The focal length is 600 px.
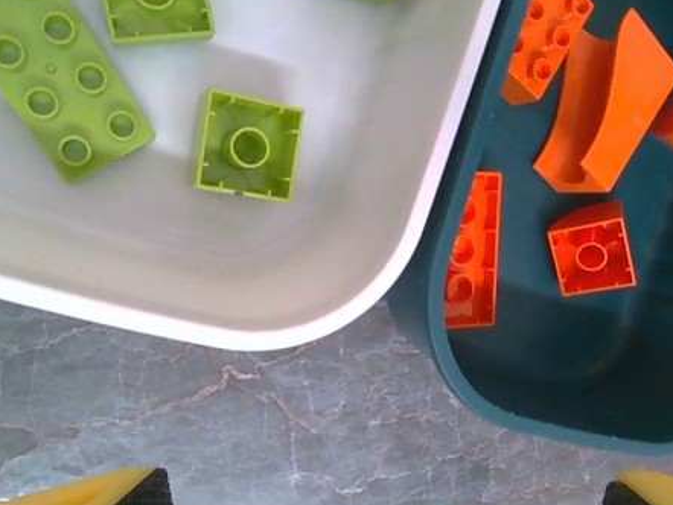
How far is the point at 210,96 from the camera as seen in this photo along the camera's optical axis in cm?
19.4

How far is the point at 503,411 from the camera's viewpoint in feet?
0.629

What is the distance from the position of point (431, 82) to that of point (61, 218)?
12.8cm

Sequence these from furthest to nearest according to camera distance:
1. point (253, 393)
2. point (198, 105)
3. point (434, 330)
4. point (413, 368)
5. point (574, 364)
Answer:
point (574, 364)
point (413, 368)
point (253, 393)
point (198, 105)
point (434, 330)

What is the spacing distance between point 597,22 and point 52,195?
0.236 meters

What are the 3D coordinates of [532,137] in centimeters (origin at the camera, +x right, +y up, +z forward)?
(8.6, 5.1, 26.0)

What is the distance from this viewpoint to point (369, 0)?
0.743 feet

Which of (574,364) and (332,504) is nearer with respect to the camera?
(332,504)

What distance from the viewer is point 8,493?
8.18 inches

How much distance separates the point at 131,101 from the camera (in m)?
0.196

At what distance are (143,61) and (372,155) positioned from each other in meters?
0.083

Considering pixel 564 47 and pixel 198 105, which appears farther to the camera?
pixel 564 47

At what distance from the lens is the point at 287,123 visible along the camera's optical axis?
0.670 ft

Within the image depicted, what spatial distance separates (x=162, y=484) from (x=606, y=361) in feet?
0.815

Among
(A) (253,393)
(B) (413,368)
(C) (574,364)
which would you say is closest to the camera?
(A) (253,393)

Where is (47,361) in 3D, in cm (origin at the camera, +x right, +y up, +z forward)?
(-9.7, -3.7, 20.8)

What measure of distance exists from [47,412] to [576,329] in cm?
22.6

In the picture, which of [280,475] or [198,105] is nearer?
[198,105]

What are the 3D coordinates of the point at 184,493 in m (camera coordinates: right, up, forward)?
(-0.057, -0.092, 0.228)

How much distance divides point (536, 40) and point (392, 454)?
0.182m

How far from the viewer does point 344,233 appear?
0.218 m

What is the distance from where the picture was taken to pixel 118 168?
20.6 cm

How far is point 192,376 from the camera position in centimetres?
22.5
